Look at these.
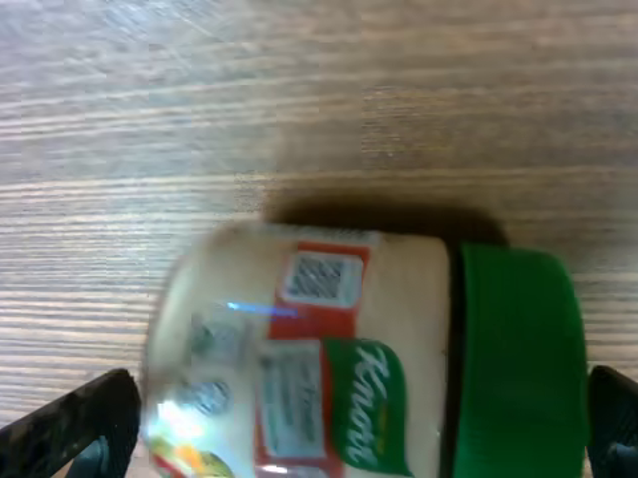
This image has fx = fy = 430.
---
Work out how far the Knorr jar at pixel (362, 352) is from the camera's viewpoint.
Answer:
8 cm
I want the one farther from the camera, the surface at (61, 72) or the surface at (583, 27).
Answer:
the surface at (61, 72)
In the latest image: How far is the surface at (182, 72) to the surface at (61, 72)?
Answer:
3 cm
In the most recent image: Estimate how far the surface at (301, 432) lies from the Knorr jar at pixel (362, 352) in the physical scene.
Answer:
2 cm
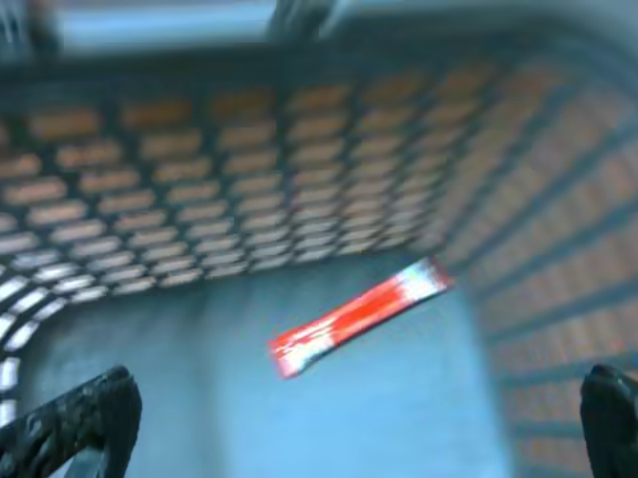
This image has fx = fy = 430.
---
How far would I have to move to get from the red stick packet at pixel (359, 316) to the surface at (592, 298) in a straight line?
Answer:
19 cm
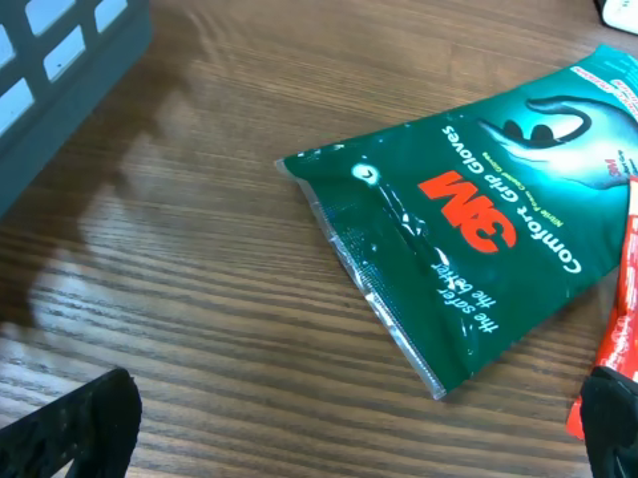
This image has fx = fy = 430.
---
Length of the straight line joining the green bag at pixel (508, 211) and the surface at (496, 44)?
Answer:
18 cm
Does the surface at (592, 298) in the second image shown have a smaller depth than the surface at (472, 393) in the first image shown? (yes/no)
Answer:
no
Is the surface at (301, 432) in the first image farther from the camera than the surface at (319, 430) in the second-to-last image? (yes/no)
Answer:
no
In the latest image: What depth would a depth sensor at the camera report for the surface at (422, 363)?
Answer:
18 cm
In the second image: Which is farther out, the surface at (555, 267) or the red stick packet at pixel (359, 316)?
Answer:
the red stick packet at pixel (359, 316)
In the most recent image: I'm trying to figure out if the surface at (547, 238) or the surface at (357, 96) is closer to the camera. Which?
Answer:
the surface at (547, 238)
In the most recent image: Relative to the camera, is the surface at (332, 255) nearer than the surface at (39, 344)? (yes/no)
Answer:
no
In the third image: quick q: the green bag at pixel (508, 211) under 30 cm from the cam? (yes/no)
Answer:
yes
